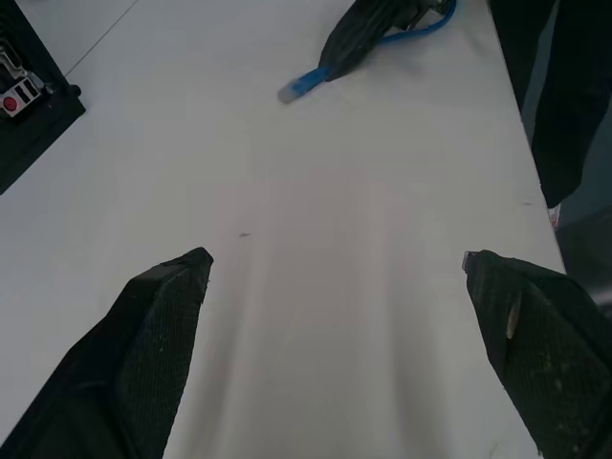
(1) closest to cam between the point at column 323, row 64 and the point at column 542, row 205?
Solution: the point at column 542, row 205
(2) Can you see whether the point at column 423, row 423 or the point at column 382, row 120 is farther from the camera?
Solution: the point at column 382, row 120
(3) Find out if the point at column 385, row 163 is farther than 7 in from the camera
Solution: yes
